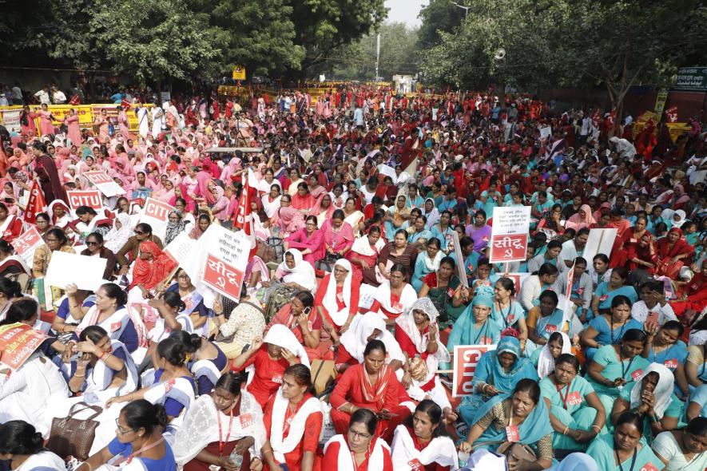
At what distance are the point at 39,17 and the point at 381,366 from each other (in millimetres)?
23930

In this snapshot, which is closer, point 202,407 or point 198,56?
point 202,407

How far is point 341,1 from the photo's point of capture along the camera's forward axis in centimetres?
3534

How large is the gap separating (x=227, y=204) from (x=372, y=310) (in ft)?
15.3

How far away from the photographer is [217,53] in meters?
24.7

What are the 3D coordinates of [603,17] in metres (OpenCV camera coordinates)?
(7.67, -6.68, 15.75)

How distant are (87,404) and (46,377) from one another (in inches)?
16.0

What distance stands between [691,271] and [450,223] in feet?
10.1

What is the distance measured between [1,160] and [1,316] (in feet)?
24.5

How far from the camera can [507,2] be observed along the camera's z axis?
30625 millimetres

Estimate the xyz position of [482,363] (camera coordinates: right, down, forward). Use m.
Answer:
(1.09, 1.08, 4.34)

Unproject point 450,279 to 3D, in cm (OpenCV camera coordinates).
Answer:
(116, 52, 615)

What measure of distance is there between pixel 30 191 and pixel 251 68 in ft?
77.5

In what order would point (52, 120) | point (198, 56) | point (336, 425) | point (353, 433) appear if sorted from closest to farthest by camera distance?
point (353, 433) < point (336, 425) < point (52, 120) < point (198, 56)

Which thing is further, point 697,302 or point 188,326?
point 697,302

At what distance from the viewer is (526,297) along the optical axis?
18.4ft

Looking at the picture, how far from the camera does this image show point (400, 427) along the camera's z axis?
357 cm

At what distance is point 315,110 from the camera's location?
29141mm

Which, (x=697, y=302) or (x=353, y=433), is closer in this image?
(x=353, y=433)

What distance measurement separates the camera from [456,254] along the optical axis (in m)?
5.86

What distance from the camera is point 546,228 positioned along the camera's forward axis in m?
7.95

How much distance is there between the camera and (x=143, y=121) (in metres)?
18.6

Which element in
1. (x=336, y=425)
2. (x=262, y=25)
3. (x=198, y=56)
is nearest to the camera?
(x=336, y=425)
